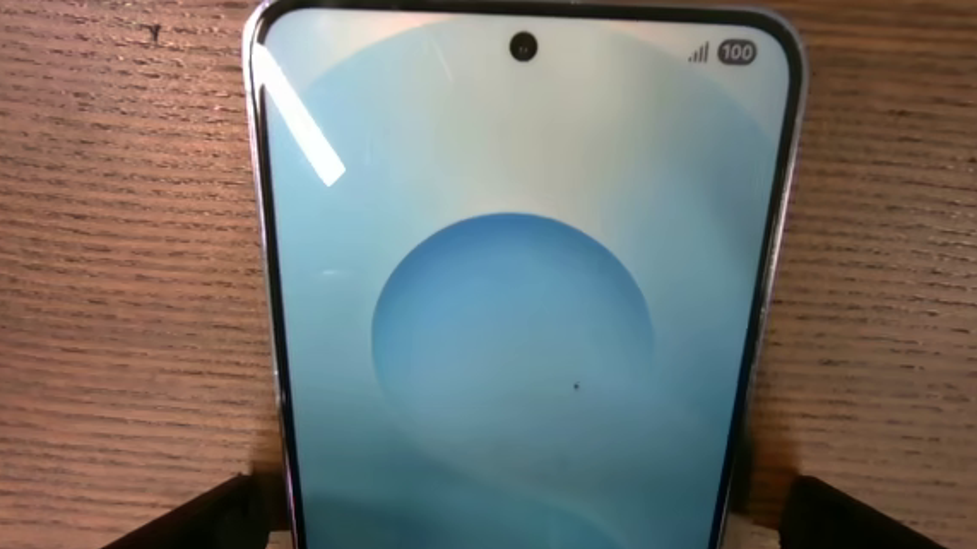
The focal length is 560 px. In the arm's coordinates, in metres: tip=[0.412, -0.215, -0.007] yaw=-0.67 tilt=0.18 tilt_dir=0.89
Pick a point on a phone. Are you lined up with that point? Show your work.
Phone: pixel (522, 154)
Going straight down, the gripper lands at: (524, 505)
Offset right in the image ~ -0.001 m
Offset up in the image ~ 0.058 m
Image right, in the arm's axes = (cos(yaw), sin(yaw)) = (cos(-0.67), sin(-0.67)) = (0.784, -0.621)
Image up, in the arm's axes = (-sin(yaw), cos(yaw)) = (0.621, 0.784)
Move = offset right * image right + offset up * image up = -0.001 * (0.784, -0.621) + 0.058 * (0.621, 0.784) = (0.035, 0.046) m
Goal = tip + move = (0.412, -0.215) + (0.035, 0.046) = (0.447, -0.169) m
Distance to move = sqrt(0.035**2 + 0.046**2) = 0.058 m
Lined up (within 0.02 m)? 0.058 >= 0.02, so no
